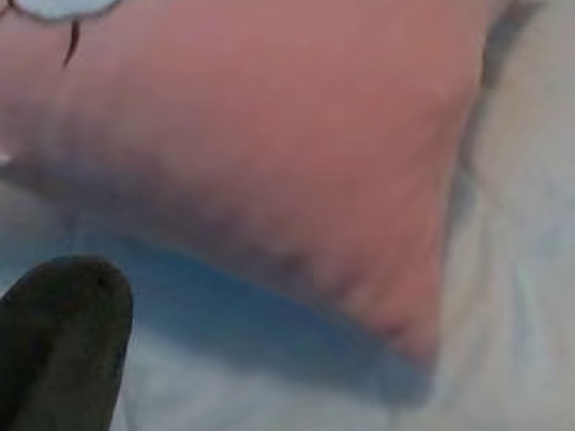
> What's the distance from my viewpoint to the surface at column 464, row 428? I need it in metres. Format: JSON
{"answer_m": 0.273}
> What is the direct line distance between the surface at column 240, row 58 and the surface at column 258, row 249? I need it in metres. Format: JSON
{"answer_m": 0.070}
> Please tell me the depth of the surface at column 144, row 419 as seen from the camera. I need it in metres. Format: JSON
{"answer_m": 0.318}
> is the surface at column 72, row 70 further away than 0.1 meters from cam
Format: JSON
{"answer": true}
> Please determine how far apart the surface at column 111, row 108 and the surface at column 144, row 419 are. I need it in metres. Format: JSON
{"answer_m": 0.139}
> Need depth of the surface at column 111, row 108 from the camera. I need it in metres. Format: JSON
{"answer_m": 0.260}
> Give the depth of the surface at column 258, row 249 relative to the camera. I need it in metres. Format: JSON
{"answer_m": 0.256}
> Tell me the distance from the viewpoint to the surface at column 240, row 58. I need it in metres. Format: JSON
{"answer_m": 0.265}
